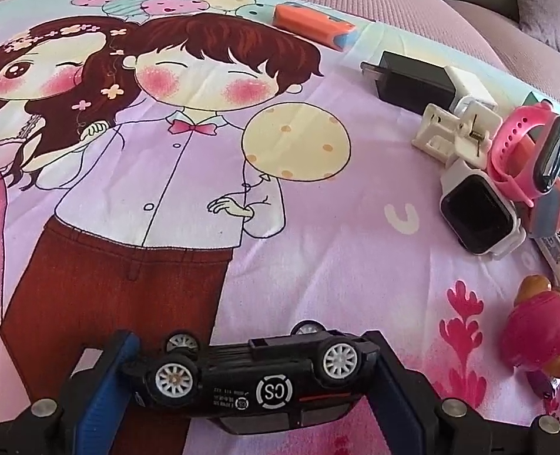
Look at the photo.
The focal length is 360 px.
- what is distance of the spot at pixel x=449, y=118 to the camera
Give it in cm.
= 18.9
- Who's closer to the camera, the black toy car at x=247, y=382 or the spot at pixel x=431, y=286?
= black toy car at x=247, y=382
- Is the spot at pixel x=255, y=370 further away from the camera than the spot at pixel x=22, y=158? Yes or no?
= no
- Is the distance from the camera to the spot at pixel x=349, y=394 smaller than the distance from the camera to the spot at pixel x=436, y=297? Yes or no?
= yes
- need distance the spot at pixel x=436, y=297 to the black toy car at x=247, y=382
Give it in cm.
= 10.1
